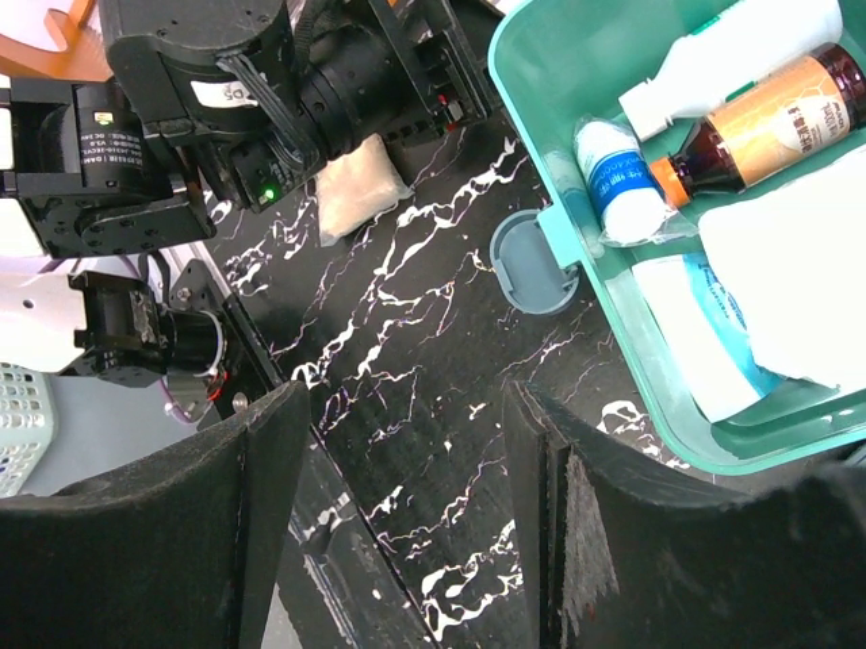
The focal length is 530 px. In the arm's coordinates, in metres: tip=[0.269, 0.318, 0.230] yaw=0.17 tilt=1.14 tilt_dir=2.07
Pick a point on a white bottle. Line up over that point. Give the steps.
White bottle: pixel (755, 37)
Going straight down, the gripper lands at: (609, 402)
Offset right in the picture ≈ 0.094 m
Offset up in the picture ≈ 0.175 m
Picture right, in the arm's axes = (cos(yaw), sin(yaw)) = (cos(0.17), sin(0.17)) = (0.986, 0.169)
Picture up, in the arm's axes = (-sin(yaw), cos(yaw)) = (-0.169, 0.986)
Move = offset right × picture right + offset up × picture up = 0.094 × (0.986, 0.169) + 0.175 × (-0.169, 0.986) = (0.063, 0.188) m
Goal = tip + move = (0.269, 0.318) + (0.063, 0.188) = (0.332, 0.506) m
Distance to move = √(0.063² + 0.188²) = 0.198 m
Lined up already (within 0.02 m)? 0.198 ≥ 0.02, so no
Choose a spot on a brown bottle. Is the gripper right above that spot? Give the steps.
Brown bottle: pixel (809, 104)
Going straight down, the gripper lands at: (609, 402)
Offset right in the picture ≈ 0.111 m
Offset up in the picture ≈ 0.132 m
Picture right, in the arm's axes = (cos(yaw), sin(yaw)) = (cos(0.17), sin(0.17)) = (0.986, 0.169)
Picture up, in the arm's axes = (-sin(yaw), cos(yaw)) = (-0.169, 0.986)
Move = offset right × picture right + offset up × picture up = 0.111 × (0.986, 0.169) + 0.132 × (-0.169, 0.986) = (0.087, 0.149) m
Goal = tip + move = (0.269, 0.318) + (0.087, 0.149) = (0.356, 0.467) m
Distance to move = √(0.087² + 0.149²) = 0.173 m
Lined up (within 0.02 m)? 0.173 ≥ 0.02, so no
